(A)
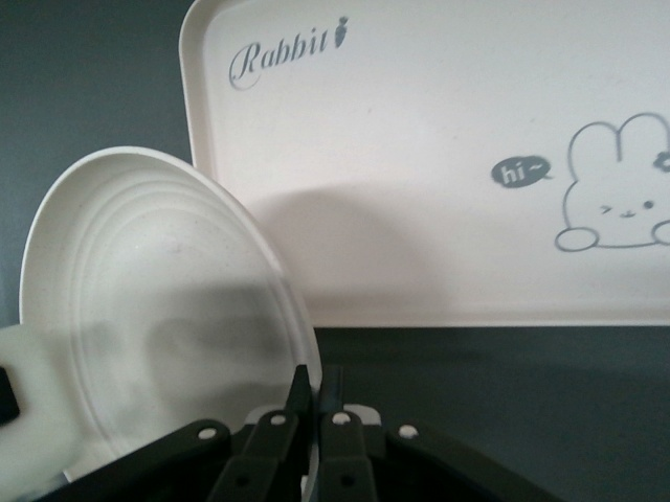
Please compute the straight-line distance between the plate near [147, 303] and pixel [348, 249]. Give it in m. roughly 0.116 meters
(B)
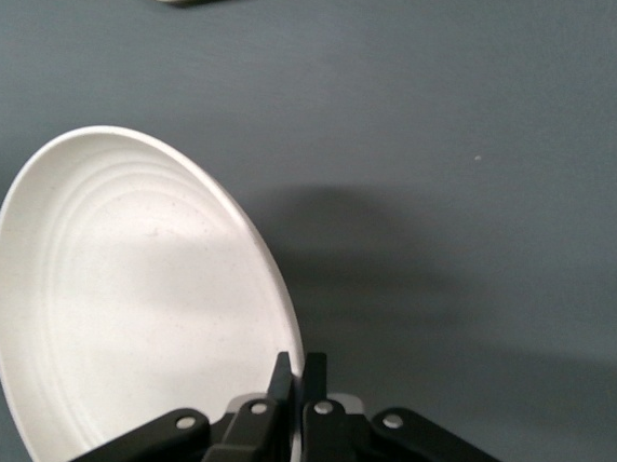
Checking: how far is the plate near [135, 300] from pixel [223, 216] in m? roughly 0.076 meters
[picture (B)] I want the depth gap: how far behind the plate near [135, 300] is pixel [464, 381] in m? roughly 0.048 meters
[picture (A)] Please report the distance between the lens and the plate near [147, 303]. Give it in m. roughly 0.212 meters
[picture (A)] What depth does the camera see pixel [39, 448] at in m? roughly 0.194 meters
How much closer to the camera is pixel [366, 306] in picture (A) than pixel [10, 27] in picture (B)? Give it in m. 0.095 meters
